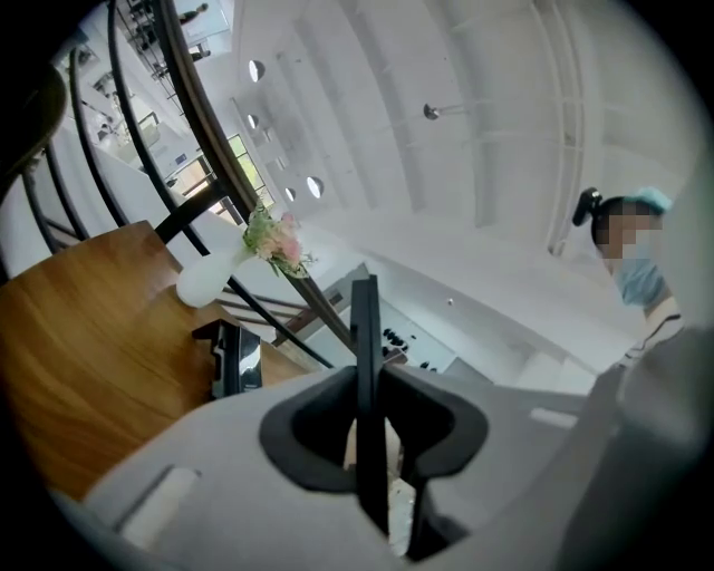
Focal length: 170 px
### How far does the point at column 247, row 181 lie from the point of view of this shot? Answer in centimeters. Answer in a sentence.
The range from the camera to the point at column 247, row 181 is 45.4 centimeters.

